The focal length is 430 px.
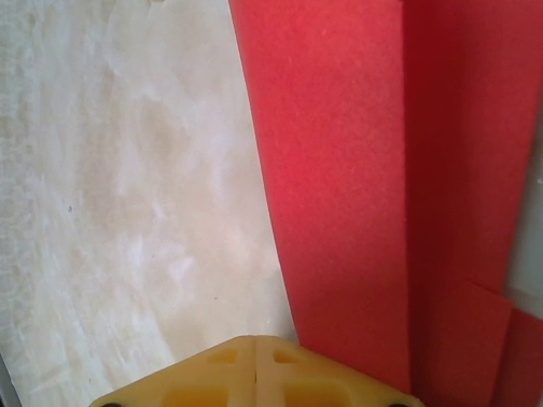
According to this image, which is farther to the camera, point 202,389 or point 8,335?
point 8,335

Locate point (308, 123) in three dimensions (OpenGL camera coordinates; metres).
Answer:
(0.007, 0.014, -0.075)

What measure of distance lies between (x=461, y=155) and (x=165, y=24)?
0.097 meters

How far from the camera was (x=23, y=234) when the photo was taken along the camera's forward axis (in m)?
0.262

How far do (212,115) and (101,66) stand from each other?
7.5 cm

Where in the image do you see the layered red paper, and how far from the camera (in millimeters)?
[343, 152], 71 millimeters

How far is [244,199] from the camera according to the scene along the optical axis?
0.335 ft

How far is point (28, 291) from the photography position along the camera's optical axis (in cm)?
26.0

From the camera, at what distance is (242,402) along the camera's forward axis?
0.064 metres

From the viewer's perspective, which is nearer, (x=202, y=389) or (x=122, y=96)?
(x=202, y=389)

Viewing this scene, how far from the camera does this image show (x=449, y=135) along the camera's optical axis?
0.198 ft

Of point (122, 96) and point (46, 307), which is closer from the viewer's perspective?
point (122, 96)

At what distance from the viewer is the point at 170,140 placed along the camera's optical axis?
12.5 centimetres

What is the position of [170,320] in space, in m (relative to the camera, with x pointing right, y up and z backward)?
(-0.032, -0.037, -0.132)

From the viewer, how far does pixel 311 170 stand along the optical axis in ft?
0.250

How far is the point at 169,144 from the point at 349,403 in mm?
87

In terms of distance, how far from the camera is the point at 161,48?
0.125 m

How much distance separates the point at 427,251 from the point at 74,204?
0.167 metres
